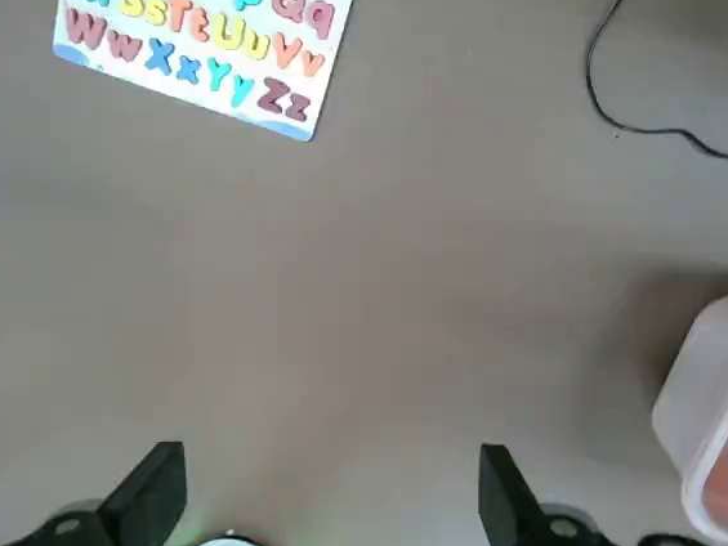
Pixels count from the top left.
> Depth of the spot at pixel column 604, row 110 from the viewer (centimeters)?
51.3 cm
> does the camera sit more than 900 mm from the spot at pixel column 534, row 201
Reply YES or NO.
NO
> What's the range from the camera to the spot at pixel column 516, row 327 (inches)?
22.8 in
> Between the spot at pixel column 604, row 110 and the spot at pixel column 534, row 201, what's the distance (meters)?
0.112 m
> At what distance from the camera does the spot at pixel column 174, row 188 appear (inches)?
22.8 in
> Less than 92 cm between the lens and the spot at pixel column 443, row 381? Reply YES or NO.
YES
